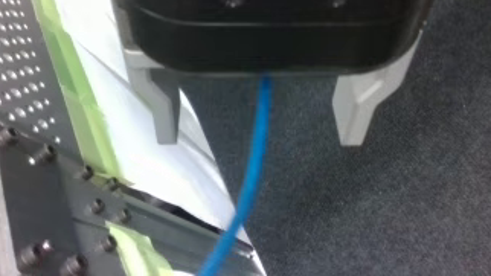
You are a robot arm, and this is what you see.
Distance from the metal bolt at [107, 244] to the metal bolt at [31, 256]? About 7.5 cm
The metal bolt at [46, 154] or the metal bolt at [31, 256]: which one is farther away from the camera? The metal bolt at [46, 154]
